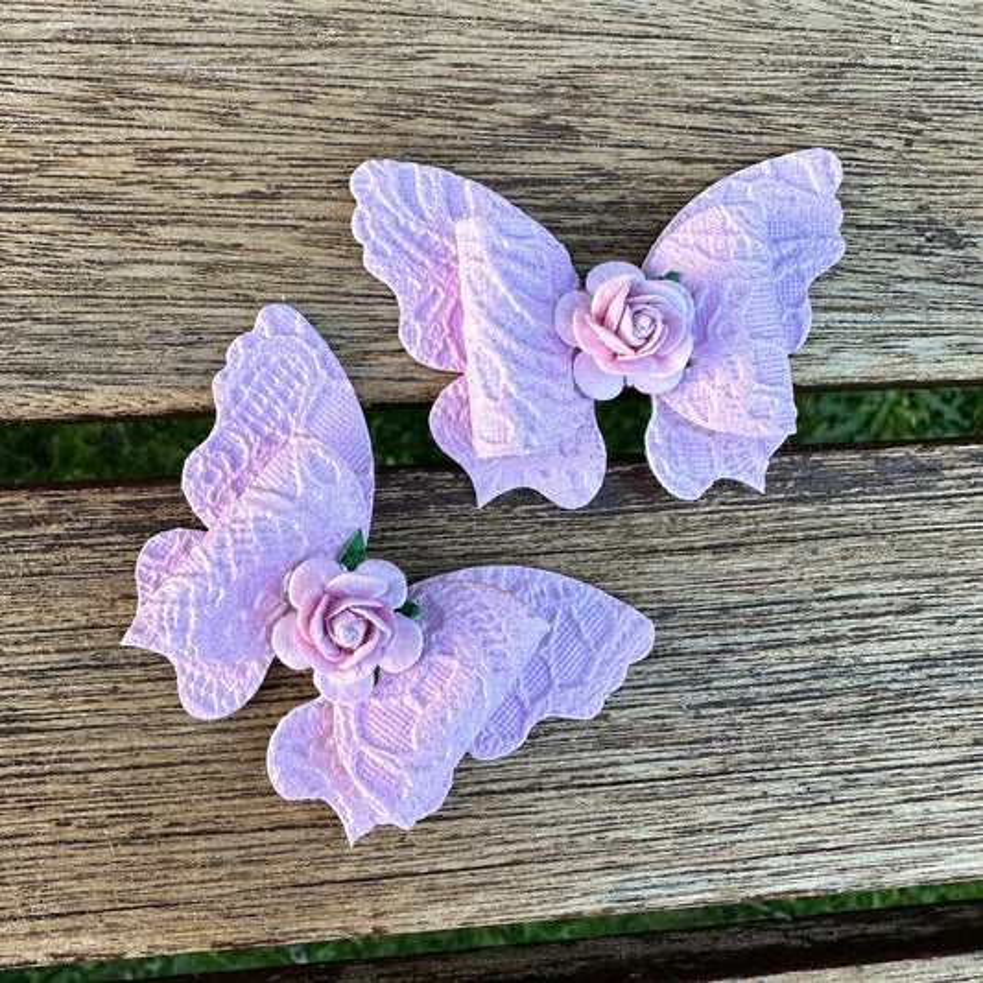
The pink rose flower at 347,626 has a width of 0.019 meters.
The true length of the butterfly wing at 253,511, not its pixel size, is 0.050 meters.
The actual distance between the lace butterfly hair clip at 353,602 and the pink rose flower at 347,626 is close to 0.003 meters.
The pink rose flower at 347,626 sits 0.192 meters from the camera.
